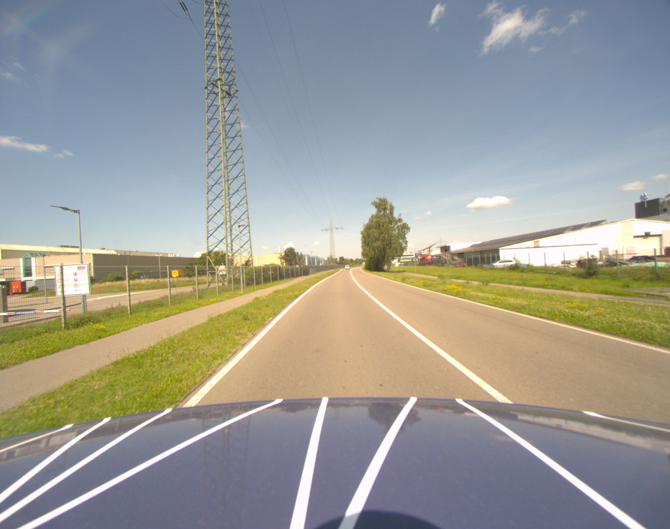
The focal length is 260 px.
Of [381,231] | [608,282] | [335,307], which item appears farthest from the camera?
[381,231]

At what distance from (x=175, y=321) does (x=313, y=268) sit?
1884 inches

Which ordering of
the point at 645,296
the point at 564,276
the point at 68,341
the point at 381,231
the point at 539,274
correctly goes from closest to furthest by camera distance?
the point at 68,341
the point at 645,296
the point at 564,276
the point at 539,274
the point at 381,231

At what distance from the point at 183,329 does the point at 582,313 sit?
11.2m

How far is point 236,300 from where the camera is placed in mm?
15326

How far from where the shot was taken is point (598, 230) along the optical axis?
1763 inches

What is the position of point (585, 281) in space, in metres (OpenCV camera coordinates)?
(20.12, 1.40, 21.75)

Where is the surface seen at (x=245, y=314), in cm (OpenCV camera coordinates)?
(-332, 183, 946)

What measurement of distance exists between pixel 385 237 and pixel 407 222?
5266 millimetres

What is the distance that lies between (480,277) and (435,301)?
2442 cm

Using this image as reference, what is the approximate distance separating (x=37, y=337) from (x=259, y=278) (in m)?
22.5

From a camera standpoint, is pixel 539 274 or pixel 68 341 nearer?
pixel 68 341

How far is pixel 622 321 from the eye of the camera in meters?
6.54

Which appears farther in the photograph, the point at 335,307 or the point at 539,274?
the point at 539,274

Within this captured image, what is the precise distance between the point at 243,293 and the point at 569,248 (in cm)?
5321

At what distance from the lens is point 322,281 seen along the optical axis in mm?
27453

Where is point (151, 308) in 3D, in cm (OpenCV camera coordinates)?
(-875, 210, 1207)

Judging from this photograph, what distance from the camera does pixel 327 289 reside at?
1815 cm

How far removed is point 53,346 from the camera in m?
6.08

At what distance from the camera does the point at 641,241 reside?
146 feet

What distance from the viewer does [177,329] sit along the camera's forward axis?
7887 millimetres

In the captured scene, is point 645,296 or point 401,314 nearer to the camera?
point 401,314

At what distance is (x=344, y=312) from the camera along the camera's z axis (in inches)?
369
